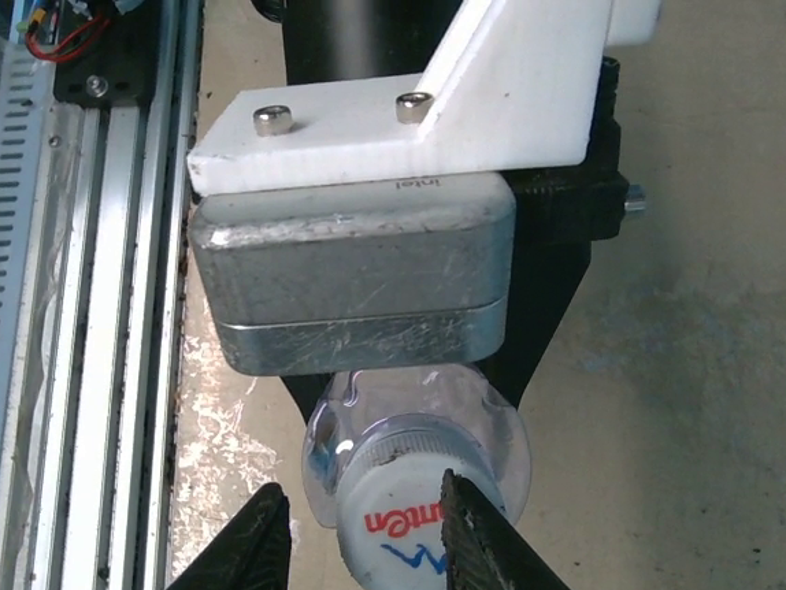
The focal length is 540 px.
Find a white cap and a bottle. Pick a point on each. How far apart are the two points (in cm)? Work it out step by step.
White cap: at (389, 514), depth ≈ 9.7 cm
Bottle: at (386, 430), depth ≈ 10.7 cm
Difference across the image ≈ 1.3 cm
Depth difference = 10.7 - 9.7 = 1.0 cm
Distance = √(difference across the image² + depth difference²) = √(1.3² + 1.0²) = 1.6 cm
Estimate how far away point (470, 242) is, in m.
0.06
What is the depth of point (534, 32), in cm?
6.0
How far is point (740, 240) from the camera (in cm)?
32.9
